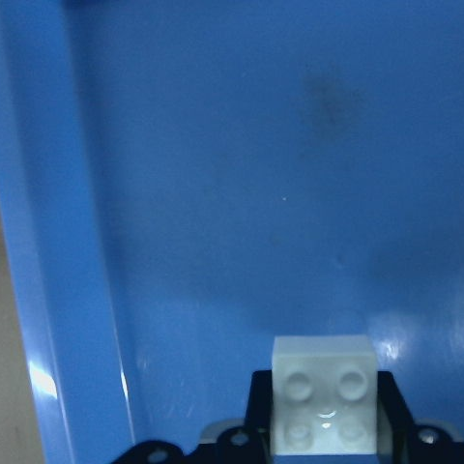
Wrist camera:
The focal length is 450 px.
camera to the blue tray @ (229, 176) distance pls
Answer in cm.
17.0
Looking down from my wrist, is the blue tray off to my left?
yes
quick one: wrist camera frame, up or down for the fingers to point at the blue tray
up
